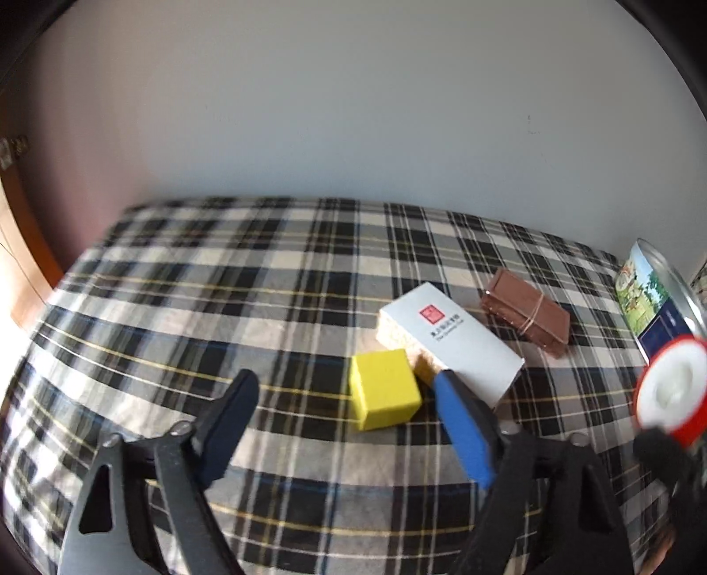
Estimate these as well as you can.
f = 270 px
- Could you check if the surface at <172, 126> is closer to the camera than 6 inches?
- No
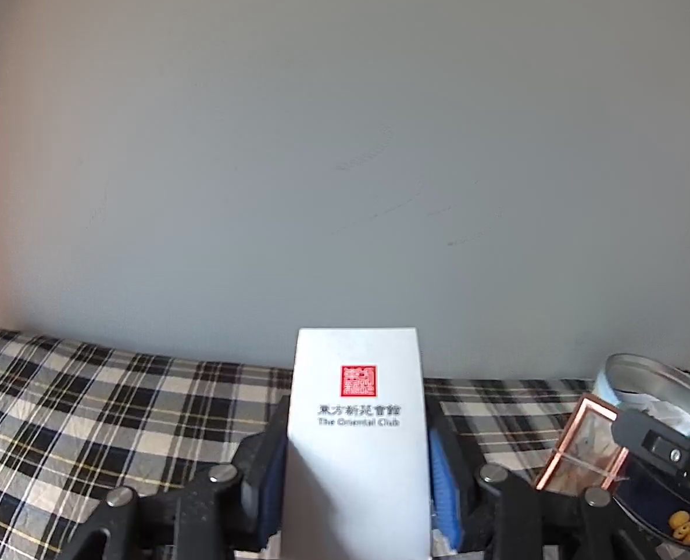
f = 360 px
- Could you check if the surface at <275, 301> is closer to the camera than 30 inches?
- Yes
